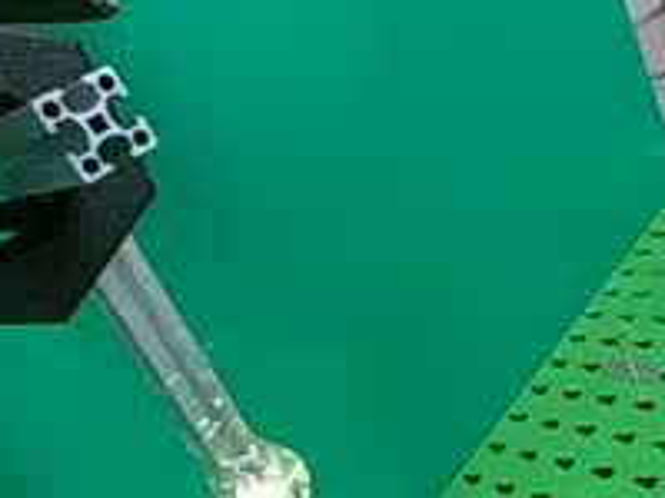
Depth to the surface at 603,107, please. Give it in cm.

99.6 cm

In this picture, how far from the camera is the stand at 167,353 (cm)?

30.3 cm

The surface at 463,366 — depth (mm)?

823 mm

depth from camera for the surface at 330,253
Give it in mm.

729 mm

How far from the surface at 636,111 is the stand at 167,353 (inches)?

37.2 in

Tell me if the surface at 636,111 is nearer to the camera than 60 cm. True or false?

false

